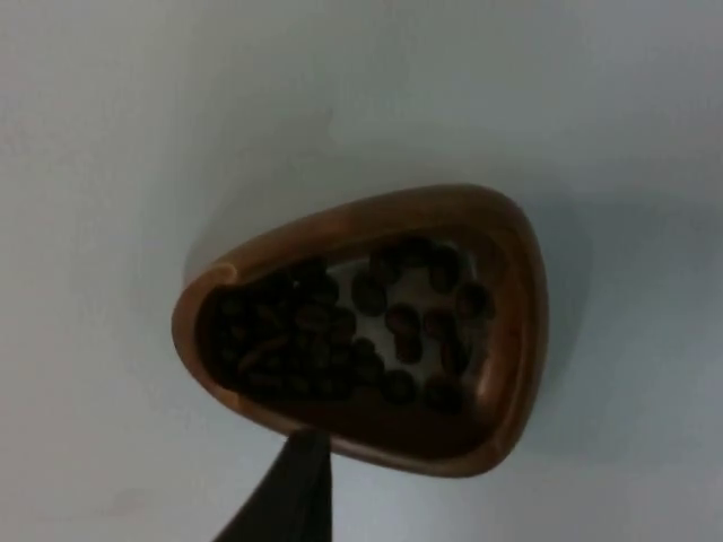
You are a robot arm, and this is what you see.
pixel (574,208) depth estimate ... 7.5 in.
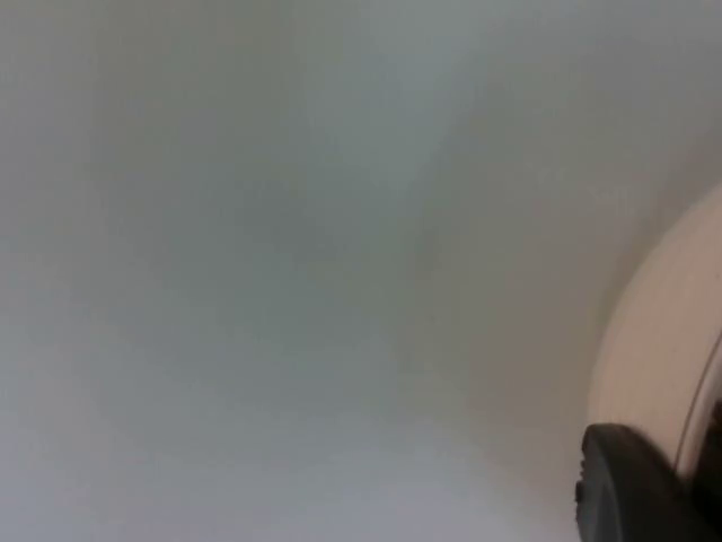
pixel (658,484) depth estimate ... 3.7 in.
